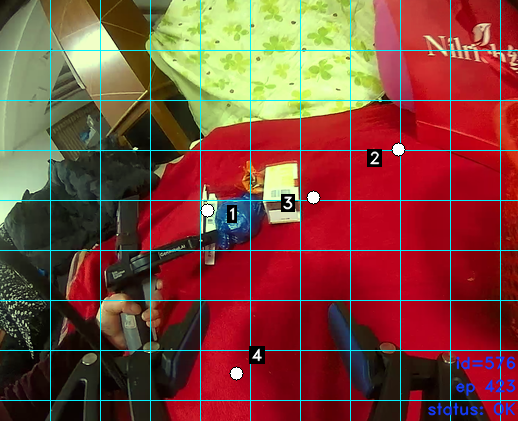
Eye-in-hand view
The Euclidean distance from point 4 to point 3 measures 11 inches.
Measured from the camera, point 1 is 13 inches away.
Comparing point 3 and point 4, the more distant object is point 3.
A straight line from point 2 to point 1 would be 13 inches long.
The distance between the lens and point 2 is 13 inches.
